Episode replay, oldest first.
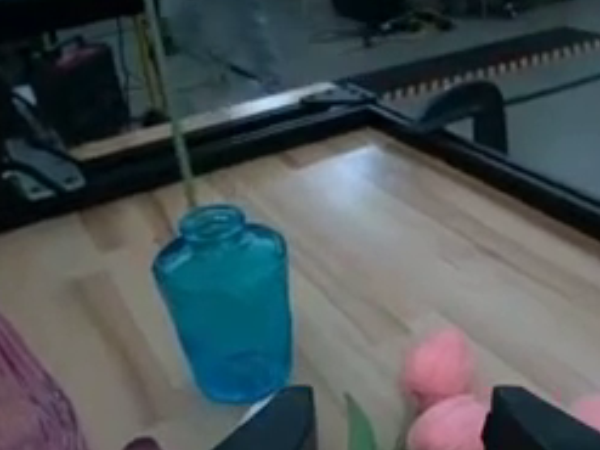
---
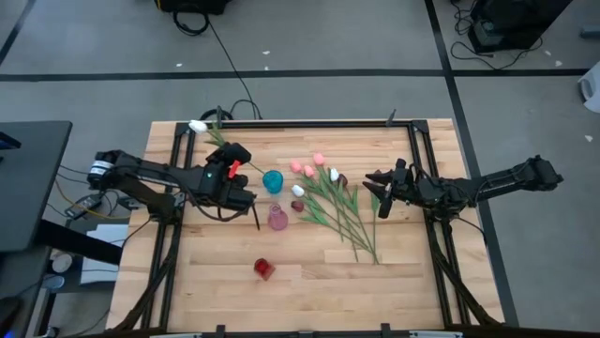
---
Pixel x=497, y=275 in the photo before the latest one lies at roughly 494 mm from the camera.
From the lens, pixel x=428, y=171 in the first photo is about 665 mm away.
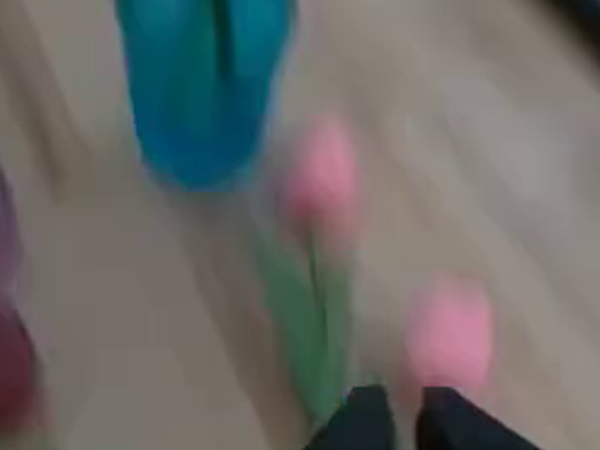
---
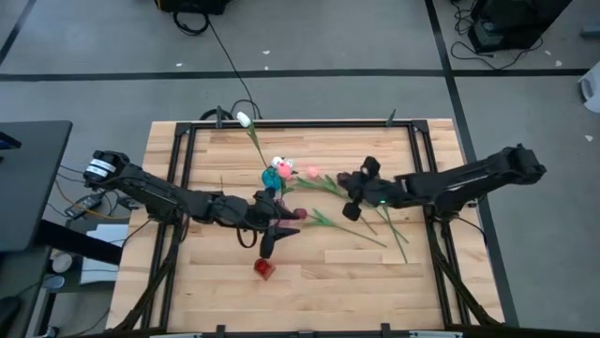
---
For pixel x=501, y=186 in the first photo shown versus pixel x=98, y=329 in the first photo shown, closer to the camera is pixel x=98, y=329 in the first photo shown.
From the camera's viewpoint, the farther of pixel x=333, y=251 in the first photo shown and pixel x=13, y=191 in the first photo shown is pixel x=13, y=191 in the first photo shown.
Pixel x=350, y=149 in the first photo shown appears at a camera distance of 740 mm.
